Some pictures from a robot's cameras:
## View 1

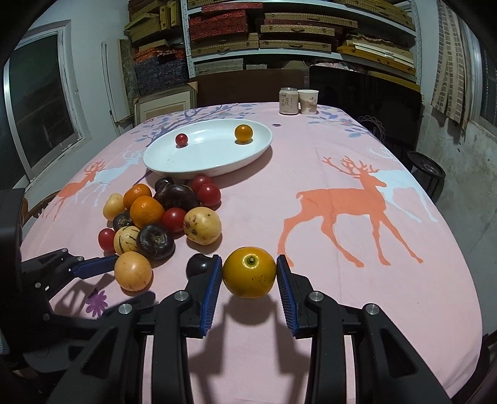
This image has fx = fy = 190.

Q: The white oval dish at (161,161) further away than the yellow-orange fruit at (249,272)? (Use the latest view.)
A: Yes.
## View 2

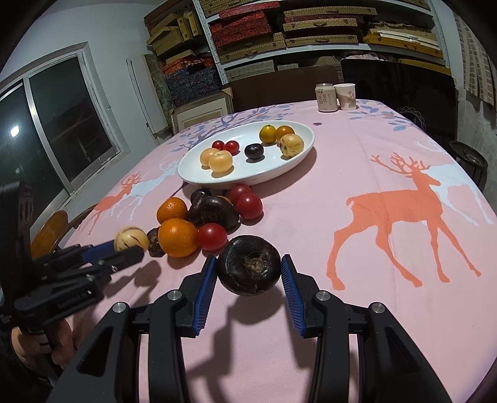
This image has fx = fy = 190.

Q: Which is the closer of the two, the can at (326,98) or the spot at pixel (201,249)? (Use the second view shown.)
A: Measured from the camera, the closer of the can at (326,98) and the spot at pixel (201,249) is the spot at pixel (201,249).
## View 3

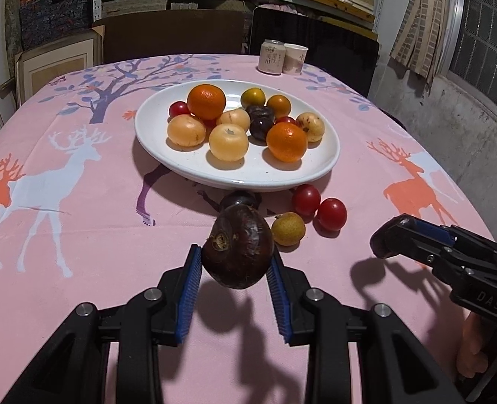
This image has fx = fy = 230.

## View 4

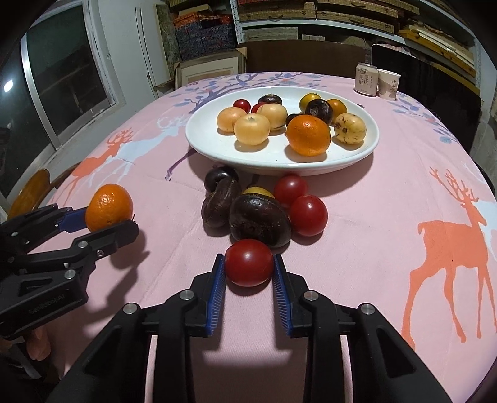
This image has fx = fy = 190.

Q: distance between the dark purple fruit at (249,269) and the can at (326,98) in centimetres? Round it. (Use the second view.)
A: distance from the dark purple fruit at (249,269) to the can at (326,98) is roughly 56 centimetres
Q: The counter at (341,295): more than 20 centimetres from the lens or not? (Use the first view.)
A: No.
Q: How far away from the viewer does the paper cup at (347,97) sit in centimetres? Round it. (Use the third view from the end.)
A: The paper cup at (347,97) appears at a camera distance of 45 centimetres.
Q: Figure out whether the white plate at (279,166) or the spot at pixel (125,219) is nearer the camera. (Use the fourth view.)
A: Of the spot at pixel (125,219) and the white plate at (279,166), nearest the camera position is the spot at pixel (125,219).
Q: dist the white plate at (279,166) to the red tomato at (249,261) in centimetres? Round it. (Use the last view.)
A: The Euclidean distance from the white plate at (279,166) to the red tomato at (249,261) measures 8 centimetres.
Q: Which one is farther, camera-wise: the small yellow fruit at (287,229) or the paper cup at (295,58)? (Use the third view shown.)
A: Checking the small yellow fruit at (287,229) against the paper cup at (295,58), the farther from the camera turns out to be the paper cup.
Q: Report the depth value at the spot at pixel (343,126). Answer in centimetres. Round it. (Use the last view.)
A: The depth of the spot at pixel (343,126) is 19 centimetres.
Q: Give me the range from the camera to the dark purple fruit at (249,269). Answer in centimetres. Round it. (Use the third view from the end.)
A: Looking through the camera, the dark purple fruit at (249,269) is about 11 centimetres away.
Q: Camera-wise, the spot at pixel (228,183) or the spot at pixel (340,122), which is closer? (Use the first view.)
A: When the spot at pixel (228,183) and the spot at pixel (340,122) are compared by distance to the camera, the closer is the spot at pixel (228,183).
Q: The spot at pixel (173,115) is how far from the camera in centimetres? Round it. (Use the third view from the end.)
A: The camera is separated from the spot at pixel (173,115) by 152 centimetres.
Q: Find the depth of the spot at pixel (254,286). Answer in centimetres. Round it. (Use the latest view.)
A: The depth at the spot at pixel (254,286) is 12 centimetres.
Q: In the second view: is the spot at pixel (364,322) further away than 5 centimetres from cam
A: Yes.
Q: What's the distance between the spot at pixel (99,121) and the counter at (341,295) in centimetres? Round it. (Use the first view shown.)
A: The spot at pixel (99,121) and the counter at (341,295) are 179 centimetres apart.
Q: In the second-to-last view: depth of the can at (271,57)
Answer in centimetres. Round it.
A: From the lens, the can at (271,57) is about 50 centimetres away.
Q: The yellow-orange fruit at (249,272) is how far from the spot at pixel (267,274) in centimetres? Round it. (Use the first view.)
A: The real-world distance between the spot at pixel (267,274) and the yellow-orange fruit at (249,272) is approximately 1 centimetre.
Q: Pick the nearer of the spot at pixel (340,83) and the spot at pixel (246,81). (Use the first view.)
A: Of the spot at pixel (246,81) and the spot at pixel (340,83), the one nearer the lens is the spot at pixel (340,83).
